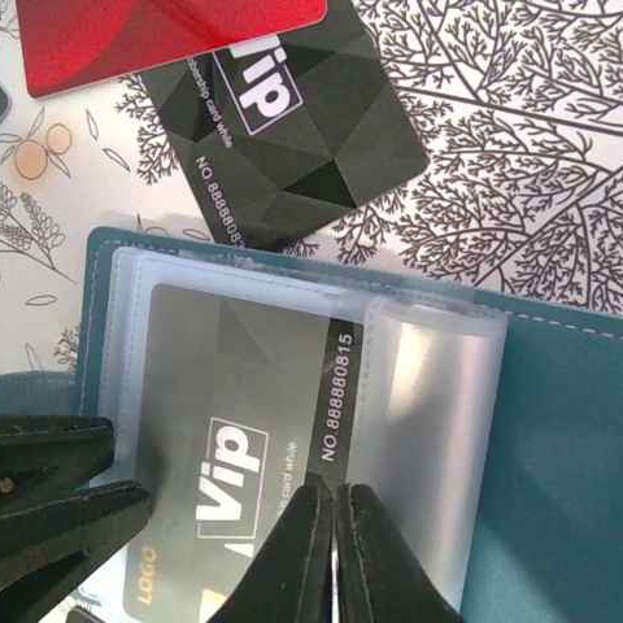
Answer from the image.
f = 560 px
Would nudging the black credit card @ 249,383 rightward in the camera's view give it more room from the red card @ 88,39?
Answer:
yes
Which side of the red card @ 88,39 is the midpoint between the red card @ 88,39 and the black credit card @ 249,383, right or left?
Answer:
right
